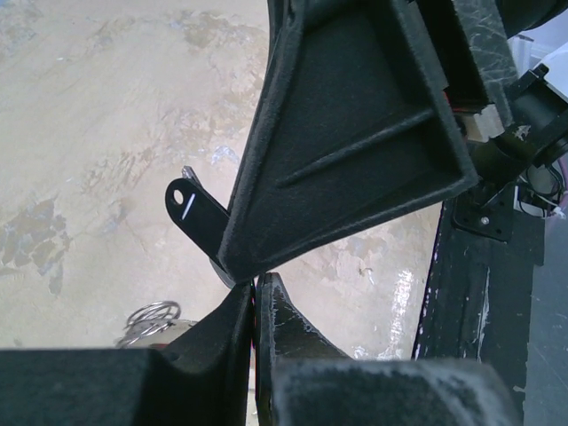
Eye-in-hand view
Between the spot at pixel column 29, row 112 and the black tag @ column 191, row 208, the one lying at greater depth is the spot at pixel column 29, row 112.
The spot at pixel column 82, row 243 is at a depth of 41.4 cm.
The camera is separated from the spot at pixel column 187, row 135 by 49.1 cm.
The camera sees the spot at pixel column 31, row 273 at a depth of 39.4 cm.
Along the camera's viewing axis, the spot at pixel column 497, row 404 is 3.1 cm out.
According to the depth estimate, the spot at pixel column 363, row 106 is 10.9 cm from the camera.
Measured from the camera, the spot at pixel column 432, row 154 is 11.1 cm away.
